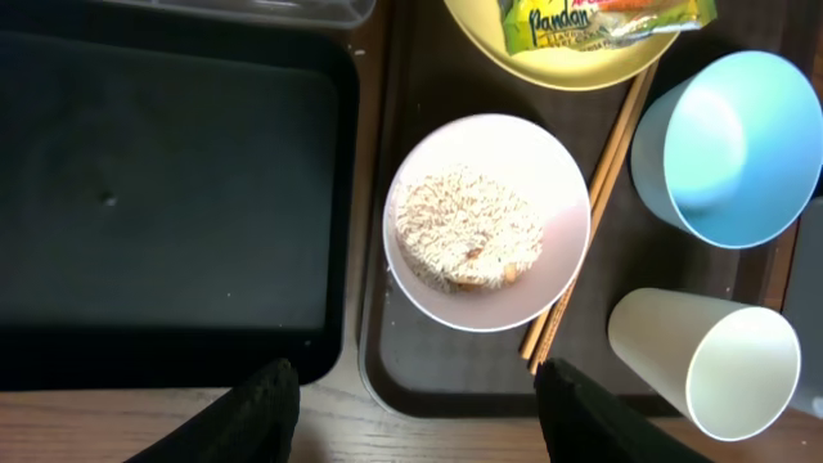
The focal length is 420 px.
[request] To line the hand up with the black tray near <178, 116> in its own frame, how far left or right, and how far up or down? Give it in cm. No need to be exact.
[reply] To center the black tray near <178, 116> on the tool axis, the gripper moves 13cm to the left and 3cm up.
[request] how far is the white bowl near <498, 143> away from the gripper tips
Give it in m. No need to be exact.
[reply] The gap is 0.17m.
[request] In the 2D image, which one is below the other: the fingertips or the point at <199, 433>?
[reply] In the 2D image, the point at <199, 433> is below the fingertips.
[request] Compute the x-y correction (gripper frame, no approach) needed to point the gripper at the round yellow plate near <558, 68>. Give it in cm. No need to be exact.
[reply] It's 9cm to the right and 5cm up in the gripper's frame.
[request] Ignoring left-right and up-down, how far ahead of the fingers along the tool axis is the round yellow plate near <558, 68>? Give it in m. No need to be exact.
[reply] Around 0.22m to go.
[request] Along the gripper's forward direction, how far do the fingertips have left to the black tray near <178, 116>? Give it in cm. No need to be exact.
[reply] Approx. 16cm.
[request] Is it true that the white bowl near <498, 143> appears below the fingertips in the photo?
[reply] No.
